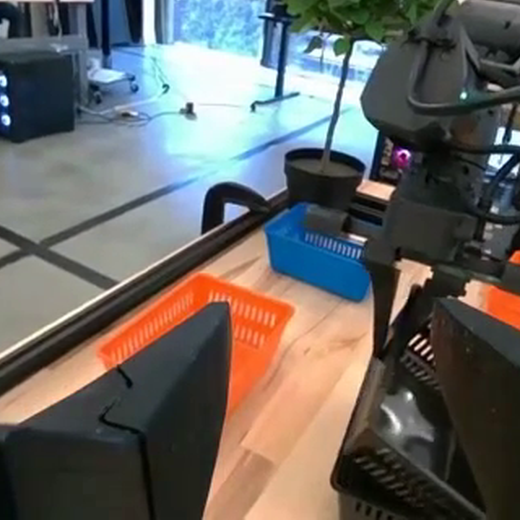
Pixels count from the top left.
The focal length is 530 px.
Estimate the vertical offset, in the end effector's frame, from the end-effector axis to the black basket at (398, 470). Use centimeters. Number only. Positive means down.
19.1

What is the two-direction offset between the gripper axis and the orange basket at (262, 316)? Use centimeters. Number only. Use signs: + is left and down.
3.2, 19.8

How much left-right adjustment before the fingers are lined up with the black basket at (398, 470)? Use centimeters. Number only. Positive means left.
-6.0

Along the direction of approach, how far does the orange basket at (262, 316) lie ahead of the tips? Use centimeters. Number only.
36.2

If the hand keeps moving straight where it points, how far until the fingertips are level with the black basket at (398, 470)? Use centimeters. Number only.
15.6

